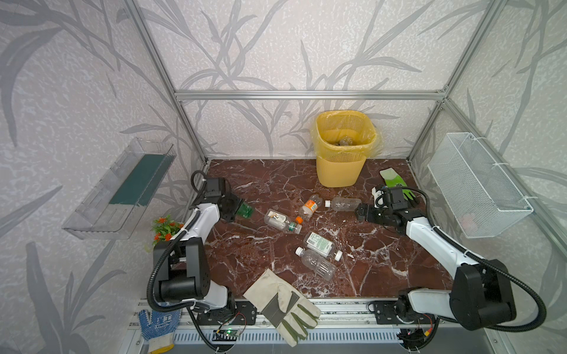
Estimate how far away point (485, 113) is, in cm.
79.6
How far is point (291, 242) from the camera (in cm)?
92.5
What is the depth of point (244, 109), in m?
1.045
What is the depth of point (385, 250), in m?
0.903
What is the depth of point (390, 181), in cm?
112.5
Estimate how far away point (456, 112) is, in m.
0.897
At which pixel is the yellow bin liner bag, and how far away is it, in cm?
(333, 131), 109.7 cm
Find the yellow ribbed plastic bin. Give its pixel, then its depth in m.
(345, 140), 1.081 m
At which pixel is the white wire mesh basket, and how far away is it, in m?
(482, 200), 0.652 m
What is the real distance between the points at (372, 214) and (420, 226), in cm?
22.6
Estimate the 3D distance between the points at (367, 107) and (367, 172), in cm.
33.9
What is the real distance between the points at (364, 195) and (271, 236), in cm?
49.5
